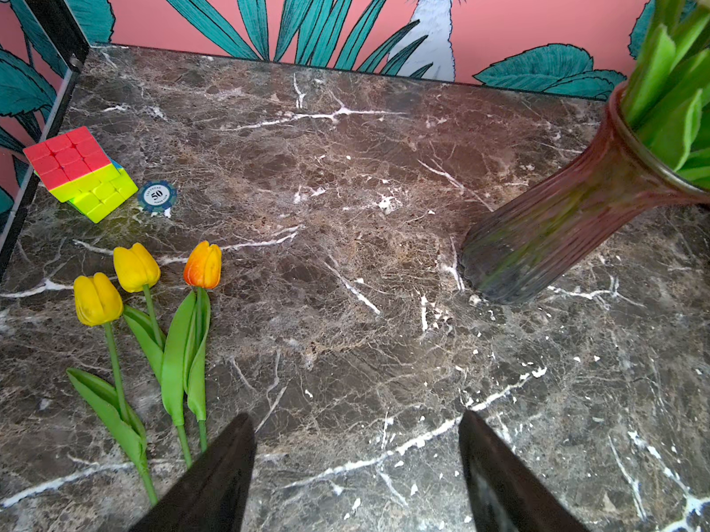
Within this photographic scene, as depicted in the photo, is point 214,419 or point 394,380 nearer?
point 214,419

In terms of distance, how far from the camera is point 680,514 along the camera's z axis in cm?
31.7

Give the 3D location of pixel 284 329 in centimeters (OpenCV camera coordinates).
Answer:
(-7.4, 6.1, 31.4)

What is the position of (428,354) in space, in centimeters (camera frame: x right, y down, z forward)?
(8.1, 9.1, 33.2)

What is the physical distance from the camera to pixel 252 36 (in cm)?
45.7

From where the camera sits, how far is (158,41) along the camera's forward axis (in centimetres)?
44.6

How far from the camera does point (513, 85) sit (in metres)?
0.59

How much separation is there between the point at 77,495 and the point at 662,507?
1.788ft

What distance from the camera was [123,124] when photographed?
14.63 inches

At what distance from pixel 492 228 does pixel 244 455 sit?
304 millimetres

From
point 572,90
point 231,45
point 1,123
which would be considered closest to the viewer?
point 1,123

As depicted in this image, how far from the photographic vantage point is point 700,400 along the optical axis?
14.67 inches

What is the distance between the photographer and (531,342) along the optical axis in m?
0.36

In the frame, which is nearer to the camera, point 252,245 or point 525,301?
point 252,245

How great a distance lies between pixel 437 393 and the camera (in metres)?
0.32

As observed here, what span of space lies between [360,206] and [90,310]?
292 millimetres

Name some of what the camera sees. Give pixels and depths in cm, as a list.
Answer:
- ribbed brown vase (572, 221): 25.0 cm
- poker chip (157, 195): 34.1 cm
- colour cube (79, 173): 28.0 cm

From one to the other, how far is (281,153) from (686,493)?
0.59 metres
